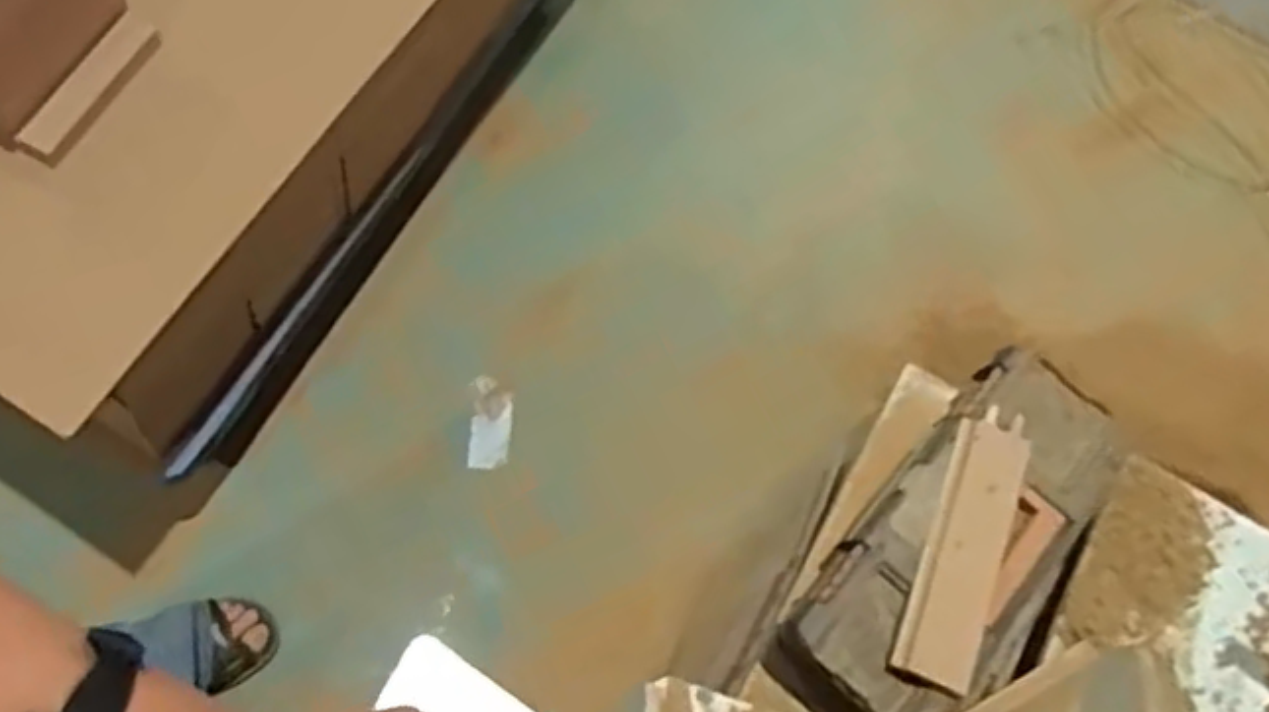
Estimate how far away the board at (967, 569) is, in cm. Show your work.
Endpoints: (1020, 417), (937, 690)
True size: about 18.5 cm
Size in pixels = sqrt((1020 - 937)^2 + (690 - 417)^2) = 285 px
Focal length: about 1110 px
Depth = focal length * true size / size in pixels = 1110 * 18.5 / 285 = 72.1 cm
